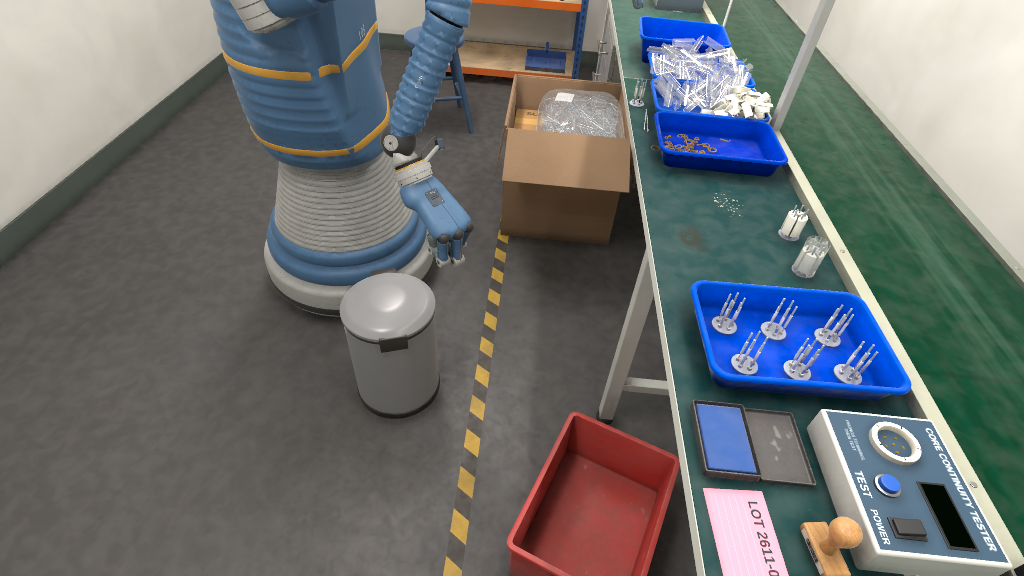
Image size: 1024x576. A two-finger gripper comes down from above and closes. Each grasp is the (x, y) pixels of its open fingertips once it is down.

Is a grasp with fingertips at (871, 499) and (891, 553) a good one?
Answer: No

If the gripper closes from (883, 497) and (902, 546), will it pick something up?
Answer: No

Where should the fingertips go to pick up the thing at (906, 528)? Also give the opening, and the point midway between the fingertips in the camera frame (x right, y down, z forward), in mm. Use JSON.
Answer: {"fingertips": [[901, 511], [917, 547]], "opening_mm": 41, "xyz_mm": [450, 273, 618]}

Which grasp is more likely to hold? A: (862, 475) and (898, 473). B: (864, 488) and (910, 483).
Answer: B

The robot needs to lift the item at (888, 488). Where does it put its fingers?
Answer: [[868, 487], [906, 485]]

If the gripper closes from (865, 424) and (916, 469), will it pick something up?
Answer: Yes

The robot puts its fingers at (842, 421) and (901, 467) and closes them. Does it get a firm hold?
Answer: No

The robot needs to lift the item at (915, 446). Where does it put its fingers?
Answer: [[864, 421], [923, 469]]

